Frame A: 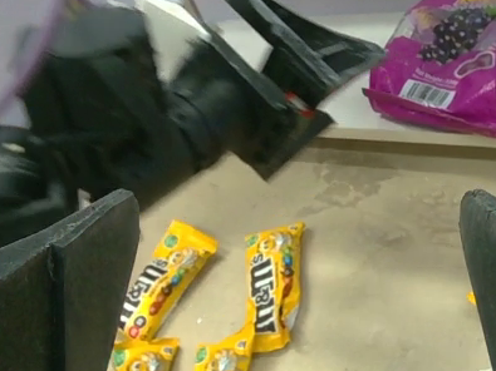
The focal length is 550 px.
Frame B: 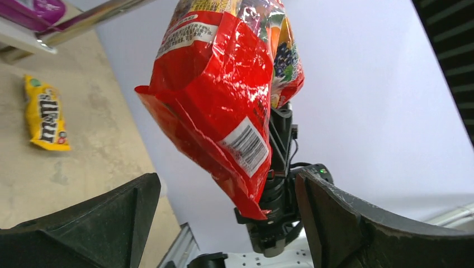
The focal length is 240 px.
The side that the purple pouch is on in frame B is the left.
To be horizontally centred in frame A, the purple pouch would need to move left.
